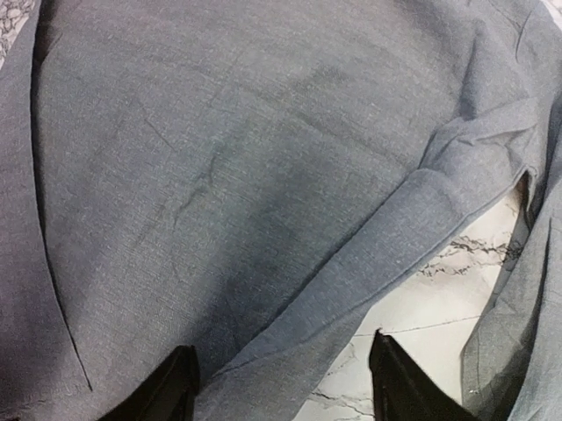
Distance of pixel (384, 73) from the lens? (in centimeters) About 15.5 cm
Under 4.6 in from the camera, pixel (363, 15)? Nope
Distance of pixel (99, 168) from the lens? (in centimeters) About 14.9 cm
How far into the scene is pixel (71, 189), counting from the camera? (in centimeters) About 14.8 cm
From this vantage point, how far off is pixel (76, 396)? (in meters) About 0.139 m
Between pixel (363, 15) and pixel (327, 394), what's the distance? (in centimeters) About 22.5 cm
